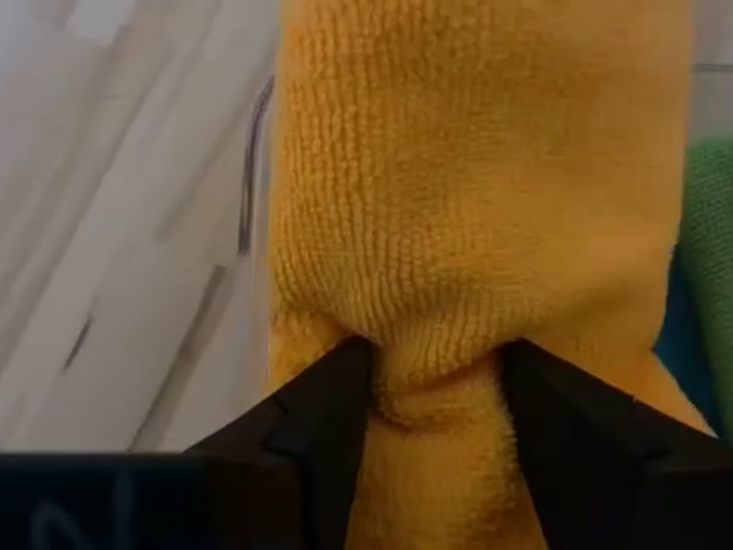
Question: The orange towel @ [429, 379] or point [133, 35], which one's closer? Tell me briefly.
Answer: Looks like the orange towel @ [429, 379].

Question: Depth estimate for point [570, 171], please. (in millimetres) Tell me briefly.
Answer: Around 98mm.

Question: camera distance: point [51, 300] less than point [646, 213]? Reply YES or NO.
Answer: NO

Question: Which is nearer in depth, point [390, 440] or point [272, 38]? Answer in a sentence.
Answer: The closer one is point [390, 440].

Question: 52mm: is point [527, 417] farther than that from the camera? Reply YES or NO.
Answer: YES

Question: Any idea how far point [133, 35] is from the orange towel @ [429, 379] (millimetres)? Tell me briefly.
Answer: Somewhere around 211mm.

